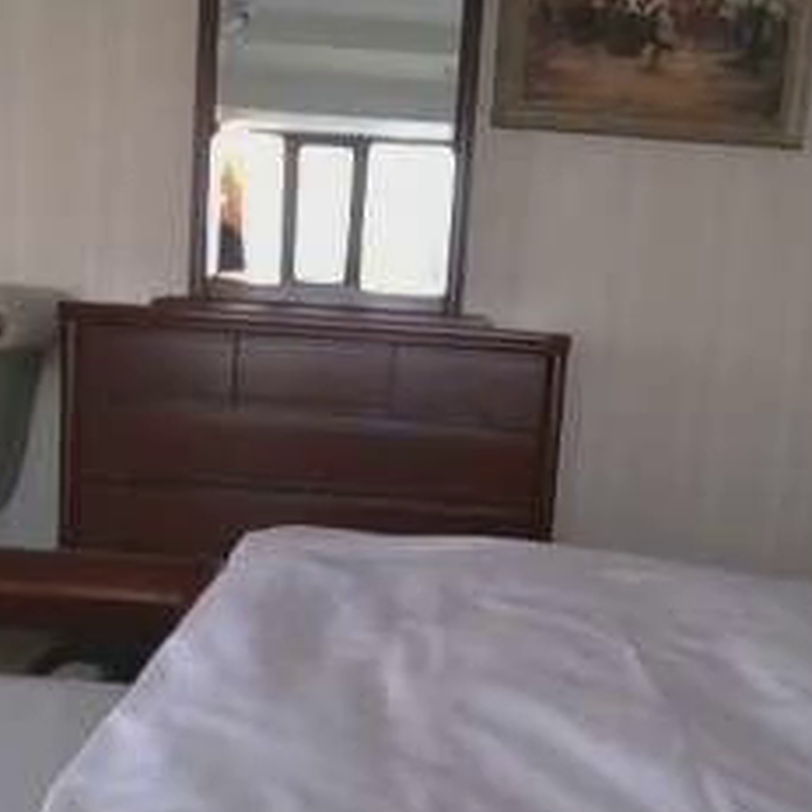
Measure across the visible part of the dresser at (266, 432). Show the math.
True span ~ 113.0 cm
Opposite edges: (65, 423), (558, 445)
Apparent span = sqrt((558 - 65)**2 + (445 - 423)**2) = 493 px
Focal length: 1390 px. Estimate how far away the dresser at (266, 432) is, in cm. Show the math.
Depth = focal length * true span / apparent span = 1390 * 113.0 / 493 = 318.6 cm
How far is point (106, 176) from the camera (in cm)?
348.3
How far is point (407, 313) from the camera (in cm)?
350.6
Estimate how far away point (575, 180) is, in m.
3.523
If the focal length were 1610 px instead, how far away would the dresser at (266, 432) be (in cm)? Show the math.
Depth = focal length * true span / apparent span = 1610 * 113.0 / 493 = 369.0 cm
